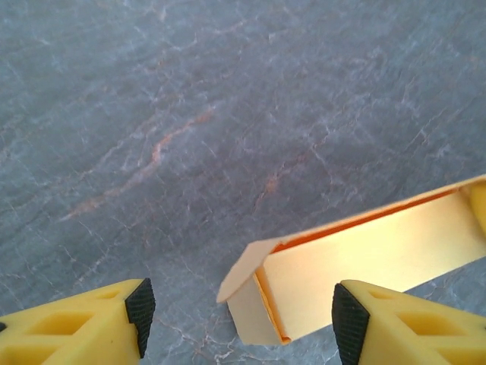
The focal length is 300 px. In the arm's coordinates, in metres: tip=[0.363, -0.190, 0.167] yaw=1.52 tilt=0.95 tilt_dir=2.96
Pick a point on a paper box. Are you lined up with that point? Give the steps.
Paper box: at (364, 255)
Where the gripper would land if lowered vertically: (210, 321)
Gap right in the image ~ 0.077 m
Gap up in the image ~ 0.028 m
Image right, in the arm's axes = (cos(yaw), sin(yaw)) = (cos(1.52), sin(1.52)) = (0.051, 0.999)
Image up, in the arm's axes = (-sin(yaw), cos(yaw)) = (-0.999, 0.051)
Move = gap right * image right + gap up * image up = 0.077 * (0.051, 0.999) + 0.028 * (-0.999, 0.051) = (-0.024, 0.078) m
Target = tip + move = (0.363, -0.190) + (-0.024, 0.078) = (0.339, -0.112) m
Distance to move = sqrt((-0.024)**2 + 0.078**2) = 0.082 m
Lined up (within 0.02 m)? 0.082 >= 0.02, so no
